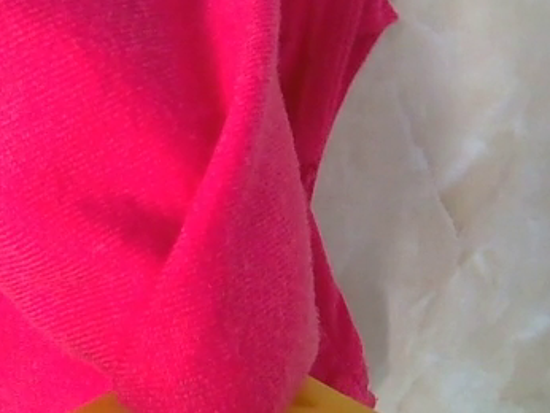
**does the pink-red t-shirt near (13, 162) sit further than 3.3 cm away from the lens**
Yes

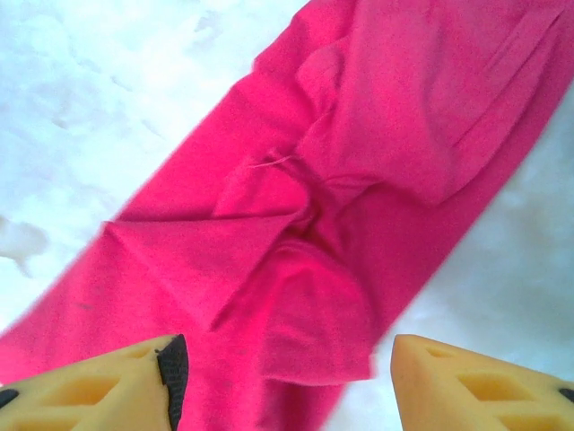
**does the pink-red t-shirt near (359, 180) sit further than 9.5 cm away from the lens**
Yes

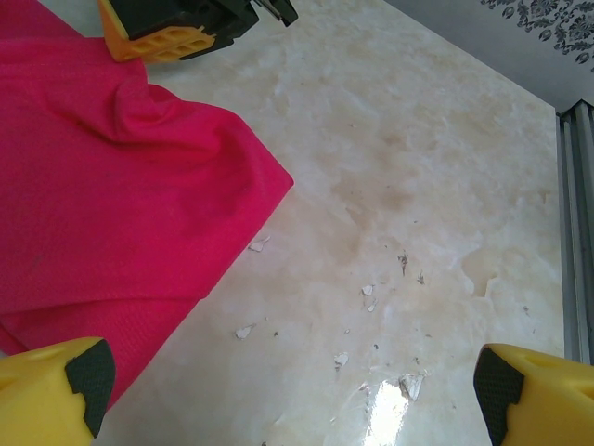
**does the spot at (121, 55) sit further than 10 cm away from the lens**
Yes

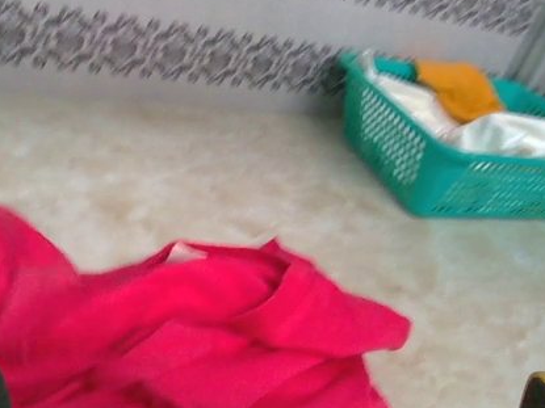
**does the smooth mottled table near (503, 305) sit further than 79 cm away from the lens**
No

